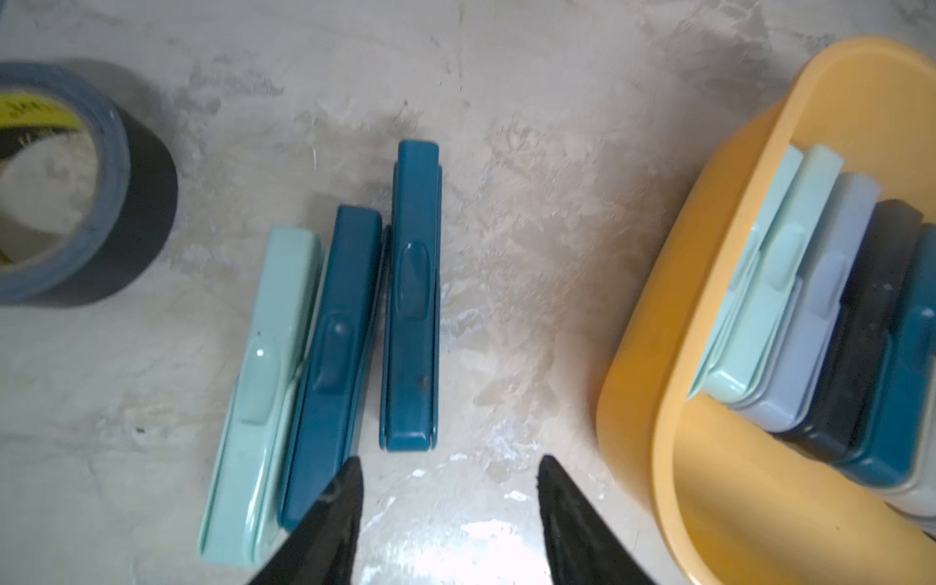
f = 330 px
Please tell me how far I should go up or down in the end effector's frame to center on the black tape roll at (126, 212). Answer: up by 2 inches
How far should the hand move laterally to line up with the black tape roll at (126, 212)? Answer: left by 6 inches
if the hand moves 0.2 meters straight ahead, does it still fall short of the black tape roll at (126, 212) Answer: no
